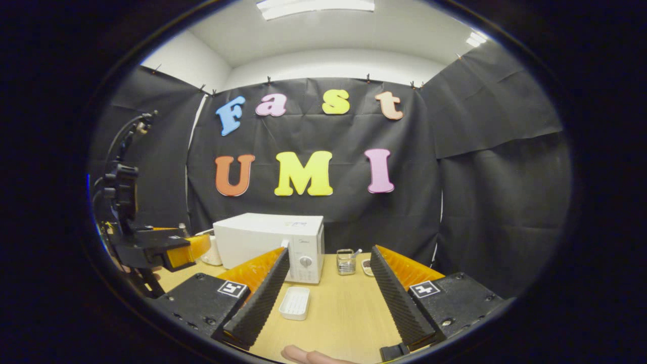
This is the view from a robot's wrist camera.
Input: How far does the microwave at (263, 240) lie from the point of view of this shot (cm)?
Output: 51.2 centimetres
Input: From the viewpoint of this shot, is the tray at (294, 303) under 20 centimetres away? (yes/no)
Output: No
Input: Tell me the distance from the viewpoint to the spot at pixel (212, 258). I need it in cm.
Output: 52.7 centimetres
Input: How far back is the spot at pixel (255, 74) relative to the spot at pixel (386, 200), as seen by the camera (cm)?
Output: 24.3 centimetres
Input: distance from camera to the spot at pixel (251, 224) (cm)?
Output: 58.5 centimetres
